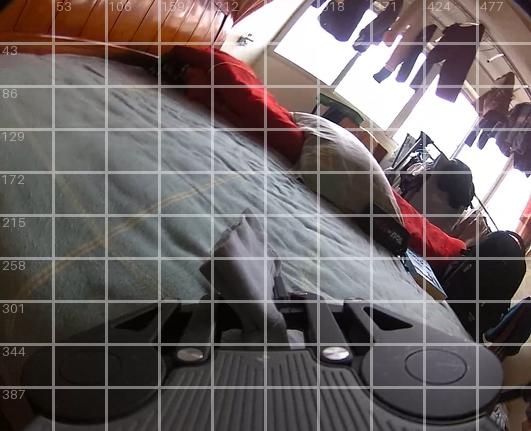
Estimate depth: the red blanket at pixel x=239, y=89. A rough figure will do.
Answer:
Close to 0.75 m.
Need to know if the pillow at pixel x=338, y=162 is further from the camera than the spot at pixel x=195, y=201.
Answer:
yes
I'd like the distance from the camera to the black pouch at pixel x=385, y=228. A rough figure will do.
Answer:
0.70 m from the camera.
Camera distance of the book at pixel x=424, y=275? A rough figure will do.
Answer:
Somewhere near 0.66 m.
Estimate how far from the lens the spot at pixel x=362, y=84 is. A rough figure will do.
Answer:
Its depth is about 2.13 m.
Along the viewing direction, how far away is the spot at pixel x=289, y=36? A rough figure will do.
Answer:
Estimated at 2.05 m.
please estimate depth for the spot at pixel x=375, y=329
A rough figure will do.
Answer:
I'd estimate 0.07 m.
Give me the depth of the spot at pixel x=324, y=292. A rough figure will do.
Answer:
Its depth is about 0.27 m.
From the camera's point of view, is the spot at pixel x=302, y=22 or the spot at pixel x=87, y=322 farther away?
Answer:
The spot at pixel x=302, y=22 is the more distant one.
